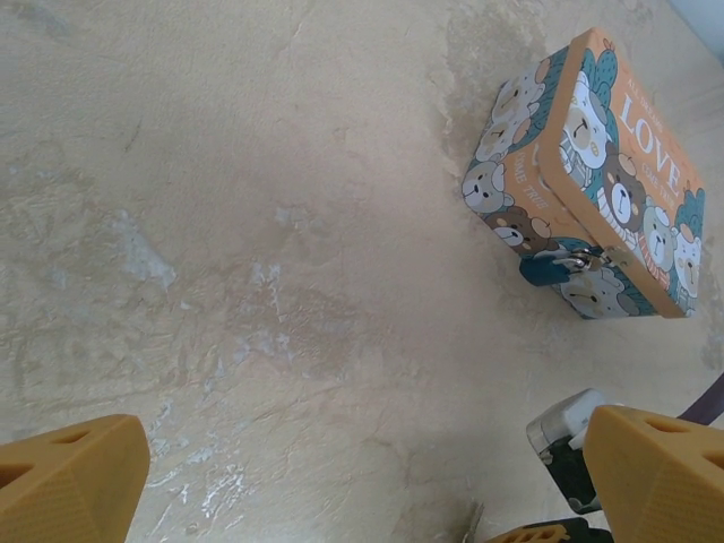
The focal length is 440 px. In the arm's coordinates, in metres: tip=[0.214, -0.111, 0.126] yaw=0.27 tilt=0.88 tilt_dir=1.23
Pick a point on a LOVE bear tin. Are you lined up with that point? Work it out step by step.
LOVE bear tin: at (611, 170)
Going straight down, the gripper lands at: (204, 398)
Error right in the picture ≈ 0.206 m
Error up in the picture ≈ 0.131 m
Picture right, in the arm's axes = (cos(yaw), sin(yaw)) = (cos(0.27), sin(0.27)) = (0.964, 0.267)
Picture up, in the arm's axes = (-sin(yaw), cos(yaw)) = (-0.267, 0.964)
Move = error right × picture right + error up × picture up = 0.206 × (0.964, 0.267) + 0.131 × (-0.267, 0.964) = (0.164, 0.181) m
Goal = tip + move = (0.214, -0.111) + (0.164, 0.181) = (0.378, 0.070) m
Length of the move = √(0.164² + 0.181²) = 0.244 m
Lined up (within 0.02 m)? 0.244 ≥ 0.02, so no
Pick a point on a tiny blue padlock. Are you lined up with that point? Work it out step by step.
Tiny blue padlock: at (551, 267)
Going straight down, the gripper lands at: (204, 398)
Error right in the picture ≈ 0.220 m
Error up in the picture ≈ 0.082 m
Picture right, in the arm's axes = (cos(yaw), sin(yaw)) = (cos(0.27), sin(0.27)) = (0.964, 0.267)
Picture up, in the arm's axes = (-sin(yaw), cos(yaw)) = (-0.267, 0.964)
Move = error right × picture right + error up × picture up = 0.220 × (0.964, 0.267) + 0.082 × (-0.267, 0.964) = (0.190, 0.138) m
Goal = tip + move = (0.214, -0.111) + (0.190, 0.138) = (0.404, 0.027) m
Length of the move = √(0.190² + 0.138²) = 0.235 m
Lined up (within 0.02 m)? 0.235 ≥ 0.02, so no
